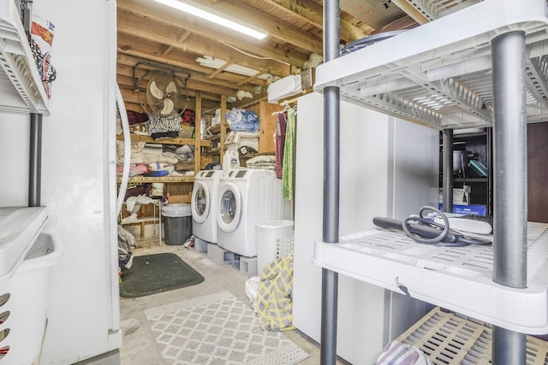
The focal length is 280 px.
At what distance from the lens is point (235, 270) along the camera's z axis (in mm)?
3217

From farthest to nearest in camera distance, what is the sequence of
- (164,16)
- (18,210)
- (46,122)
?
(164,16)
(46,122)
(18,210)

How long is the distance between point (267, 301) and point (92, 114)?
1.67m

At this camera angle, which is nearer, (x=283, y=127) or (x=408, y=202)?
(x=408, y=202)

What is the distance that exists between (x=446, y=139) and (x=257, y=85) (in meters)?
3.94

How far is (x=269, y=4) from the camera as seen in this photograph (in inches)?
106

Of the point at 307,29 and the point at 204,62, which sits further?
the point at 204,62

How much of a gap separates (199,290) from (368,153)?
2.04 metres

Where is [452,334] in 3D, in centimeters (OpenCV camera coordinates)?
(68, 58, 107)

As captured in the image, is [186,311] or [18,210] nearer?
[18,210]

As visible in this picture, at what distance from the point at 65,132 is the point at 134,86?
3.71 m

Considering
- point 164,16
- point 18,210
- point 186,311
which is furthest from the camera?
point 164,16

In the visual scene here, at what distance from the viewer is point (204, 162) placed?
555cm

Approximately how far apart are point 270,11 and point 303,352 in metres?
3.01

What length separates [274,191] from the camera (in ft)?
11.1

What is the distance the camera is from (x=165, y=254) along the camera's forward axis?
3.87 metres

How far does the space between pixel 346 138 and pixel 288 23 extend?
219 cm

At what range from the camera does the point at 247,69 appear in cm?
405

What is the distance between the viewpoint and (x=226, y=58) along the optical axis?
3.57 metres

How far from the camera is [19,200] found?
1.14 metres

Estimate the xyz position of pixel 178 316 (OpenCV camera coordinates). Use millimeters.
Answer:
(-726, 1022, 2127)

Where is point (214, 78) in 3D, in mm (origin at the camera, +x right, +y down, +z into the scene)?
(-945, -1659, 4441)

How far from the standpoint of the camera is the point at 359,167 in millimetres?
1513
